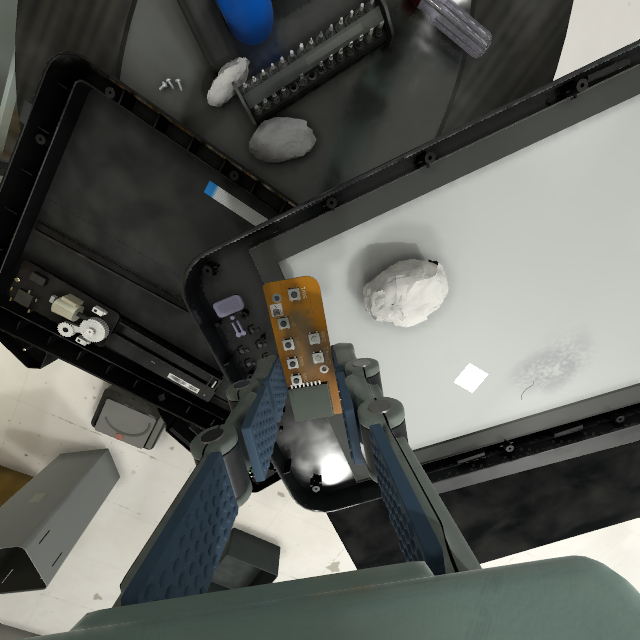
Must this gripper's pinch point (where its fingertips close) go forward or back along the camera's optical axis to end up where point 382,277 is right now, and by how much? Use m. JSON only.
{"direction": "forward", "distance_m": 0.037}

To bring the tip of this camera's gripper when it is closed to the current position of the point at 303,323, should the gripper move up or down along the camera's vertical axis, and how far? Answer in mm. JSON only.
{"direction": "up", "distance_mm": 32}

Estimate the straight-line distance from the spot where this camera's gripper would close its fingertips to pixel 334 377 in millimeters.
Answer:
25

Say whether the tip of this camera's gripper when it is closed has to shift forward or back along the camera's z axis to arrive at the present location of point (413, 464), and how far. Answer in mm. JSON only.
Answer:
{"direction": "back", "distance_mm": 77}

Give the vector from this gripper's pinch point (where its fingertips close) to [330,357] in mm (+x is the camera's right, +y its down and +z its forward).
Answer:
(13, -12, 16)

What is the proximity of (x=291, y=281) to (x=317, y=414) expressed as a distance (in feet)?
0.273

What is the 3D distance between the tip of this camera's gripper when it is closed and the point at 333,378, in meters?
0.025

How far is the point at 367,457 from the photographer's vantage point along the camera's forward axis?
0.359 feet

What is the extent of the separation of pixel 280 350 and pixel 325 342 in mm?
26

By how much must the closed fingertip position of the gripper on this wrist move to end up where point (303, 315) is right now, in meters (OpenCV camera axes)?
(-0.003, -0.037, 0.007)

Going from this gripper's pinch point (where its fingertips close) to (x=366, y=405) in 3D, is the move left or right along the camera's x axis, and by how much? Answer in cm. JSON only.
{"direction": "right", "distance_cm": 2.3}

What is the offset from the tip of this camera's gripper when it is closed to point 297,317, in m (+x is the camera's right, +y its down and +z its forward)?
(-0.006, -0.035, 0.007)

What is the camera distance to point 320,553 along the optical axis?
3.913 feet

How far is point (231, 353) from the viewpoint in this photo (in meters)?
0.245

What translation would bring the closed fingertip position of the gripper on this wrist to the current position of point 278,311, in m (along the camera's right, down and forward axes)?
(-0.016, -0.039, 0.006)

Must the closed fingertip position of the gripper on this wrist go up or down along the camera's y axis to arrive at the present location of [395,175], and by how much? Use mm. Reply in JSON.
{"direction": "up", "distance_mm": 129}

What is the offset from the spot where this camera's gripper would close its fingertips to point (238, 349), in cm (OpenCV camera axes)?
(-5.7, -1.1, 7.7)

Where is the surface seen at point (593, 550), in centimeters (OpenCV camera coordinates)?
(105.7, 89.1, 121.9)

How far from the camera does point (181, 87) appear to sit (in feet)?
0.962
